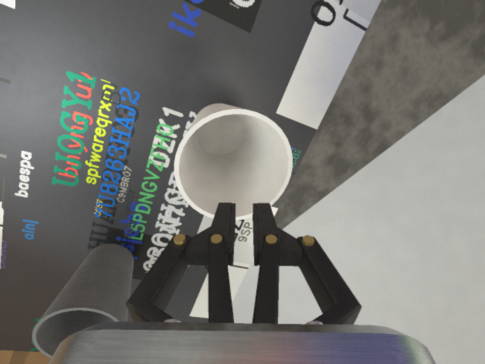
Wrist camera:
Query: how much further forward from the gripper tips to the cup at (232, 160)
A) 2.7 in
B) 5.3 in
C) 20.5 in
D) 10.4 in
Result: B
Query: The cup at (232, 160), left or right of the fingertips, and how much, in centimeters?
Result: 1.3 cm left
